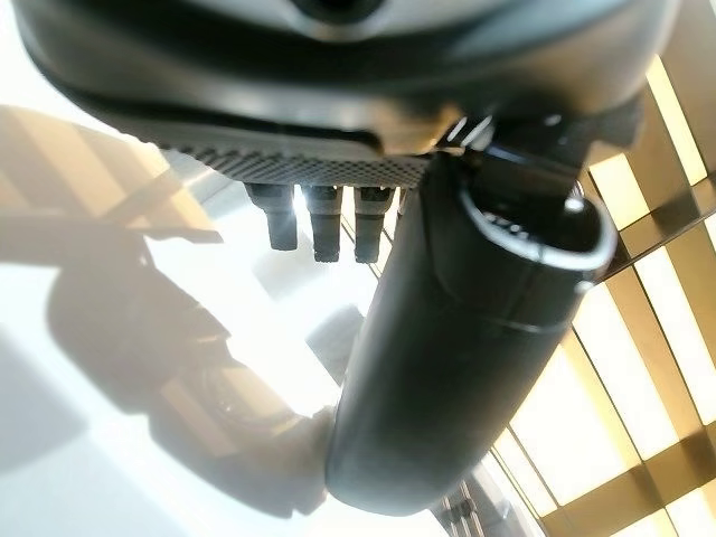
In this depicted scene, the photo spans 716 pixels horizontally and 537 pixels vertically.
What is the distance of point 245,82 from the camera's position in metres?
0.044

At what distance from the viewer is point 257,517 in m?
0.088

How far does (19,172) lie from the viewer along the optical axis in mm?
83

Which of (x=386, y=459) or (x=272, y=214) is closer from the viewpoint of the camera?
(x=386, y=459)

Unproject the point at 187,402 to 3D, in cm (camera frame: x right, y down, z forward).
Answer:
(-4.7, 3.0, 8.8)

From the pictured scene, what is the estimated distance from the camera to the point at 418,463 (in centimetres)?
7.7

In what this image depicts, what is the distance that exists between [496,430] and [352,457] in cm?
3.5

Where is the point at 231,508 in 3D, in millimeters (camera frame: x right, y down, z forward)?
(-34, 54, 82)

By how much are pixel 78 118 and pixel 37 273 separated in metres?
0.075

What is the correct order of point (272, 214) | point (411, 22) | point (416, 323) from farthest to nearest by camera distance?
point (272, 214) → point (416, 323) → point (411, 22)

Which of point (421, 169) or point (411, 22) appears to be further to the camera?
point (421, 169)

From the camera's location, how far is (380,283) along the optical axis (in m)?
0.069

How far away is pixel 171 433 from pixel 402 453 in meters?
0.053

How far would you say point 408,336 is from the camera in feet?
0.202

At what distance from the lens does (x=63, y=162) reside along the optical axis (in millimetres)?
98

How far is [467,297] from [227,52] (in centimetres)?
4.5

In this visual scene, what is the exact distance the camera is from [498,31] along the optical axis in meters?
0.040

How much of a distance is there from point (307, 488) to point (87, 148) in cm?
13.0

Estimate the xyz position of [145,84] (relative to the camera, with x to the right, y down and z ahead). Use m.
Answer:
(-0.030, -0.026, 0.045)

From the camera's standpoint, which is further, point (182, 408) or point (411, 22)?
point (182, 408)

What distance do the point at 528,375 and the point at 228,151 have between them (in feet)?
0.227

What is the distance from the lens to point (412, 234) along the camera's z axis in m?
0.059

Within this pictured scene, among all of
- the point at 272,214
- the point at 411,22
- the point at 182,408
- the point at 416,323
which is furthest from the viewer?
the point at 272,214
